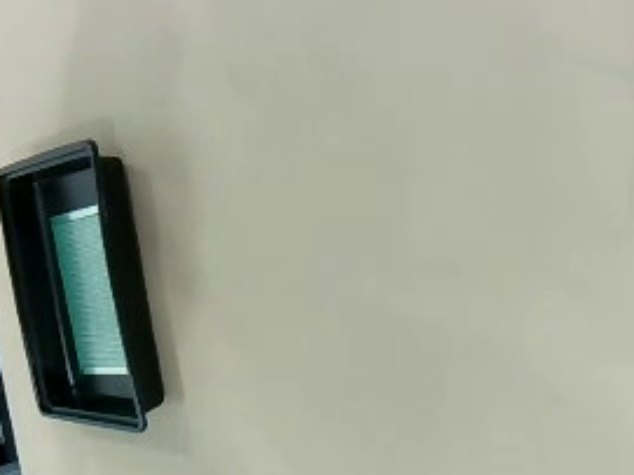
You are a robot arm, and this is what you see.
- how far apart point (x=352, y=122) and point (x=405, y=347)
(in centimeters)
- 11.4 cm
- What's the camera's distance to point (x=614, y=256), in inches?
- 13.1 in
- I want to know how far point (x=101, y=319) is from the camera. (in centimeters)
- 57.2 cm
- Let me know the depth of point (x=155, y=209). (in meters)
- 0.520 m
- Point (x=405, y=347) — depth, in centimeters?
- 40.9 cm
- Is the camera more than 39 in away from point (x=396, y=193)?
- No
